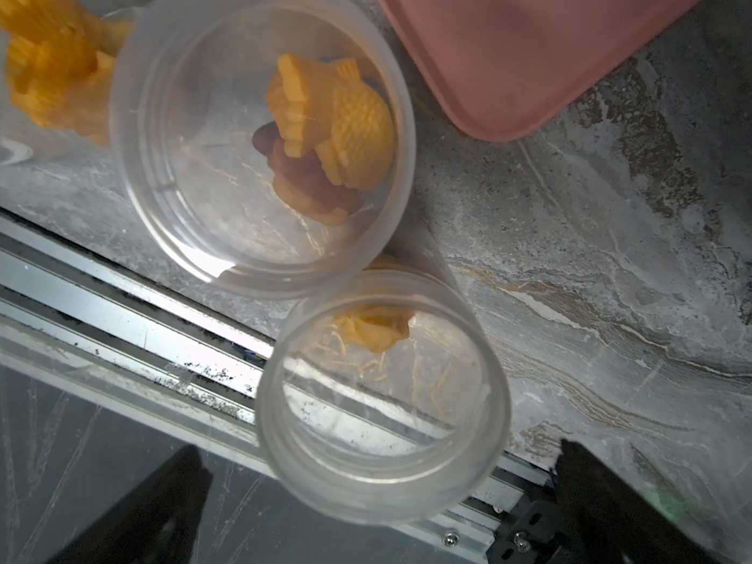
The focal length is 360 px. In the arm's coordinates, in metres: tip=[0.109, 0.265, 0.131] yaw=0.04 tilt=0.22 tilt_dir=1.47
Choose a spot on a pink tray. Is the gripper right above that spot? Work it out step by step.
Pink tray: pixel (516, 21)
Going straight down, the gripper lands at: (381, 296)
Gap right in the image ≈ 0.066 m
Gap up in the image ≈ 0.135 m
Image right, in the arm's axes = (cos(yaw), sin(yaw)) = (cos(0.04), sin(0.04)) = (0.999, 0.040)
Image up, in the arm's axes = (-sin(yaw), cos(yaw)) = (-0.040, 0.999)
Move = gap right × image right + gap up × image up = 0.066 × (0.999, 0.040) + 0.135 × (-0.040, 0.999) = (0.061, 0.138) m
Target = tip + move = (0.109, 0.265) + (0.061, 0.138) = (0.170, 0.403) m
Length of the move = √(0.061² + 0.138²) = 0.151 m
Lined up (within 0.02 m)? 0.151 ≥ 0.02, so no
